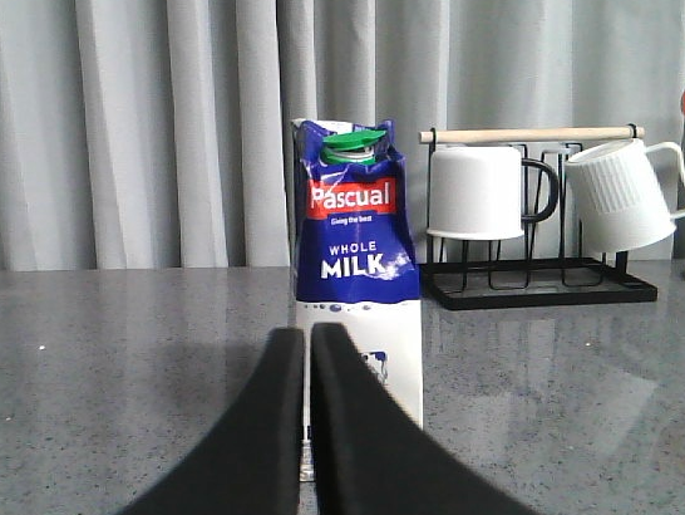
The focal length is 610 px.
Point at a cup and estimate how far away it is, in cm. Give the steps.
Location: (625, 216)
Edges: (619, 141), (646, 244)
Span in pixels = √((646 − 619)² + (244 − 141)²) = 106 px
Actual span ≈ 10.8 cm
Distance = focal length × actual span ÷ span in pixels = 610 × 10.8 ÷ 106 = 62.2 cm
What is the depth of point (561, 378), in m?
0.474
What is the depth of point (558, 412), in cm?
42.4
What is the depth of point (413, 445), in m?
0.075
